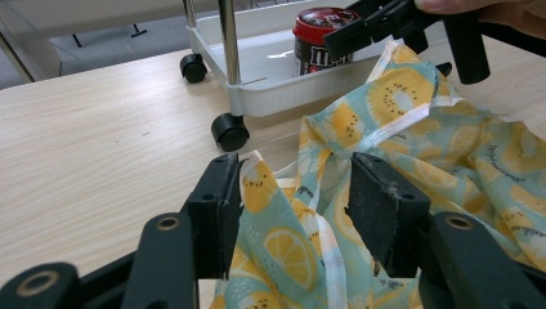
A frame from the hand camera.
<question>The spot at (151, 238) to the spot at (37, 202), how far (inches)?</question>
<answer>10.8in</answer>
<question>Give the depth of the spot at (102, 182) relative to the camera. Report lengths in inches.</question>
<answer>10.9in</answer>
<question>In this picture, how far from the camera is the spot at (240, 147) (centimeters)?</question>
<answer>30.7cm</answer>
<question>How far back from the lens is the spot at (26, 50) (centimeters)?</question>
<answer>131.2cm</answer>
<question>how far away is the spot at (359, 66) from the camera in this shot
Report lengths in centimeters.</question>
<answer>29.5cm</answer>
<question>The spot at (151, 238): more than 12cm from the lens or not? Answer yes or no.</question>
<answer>No</answer>
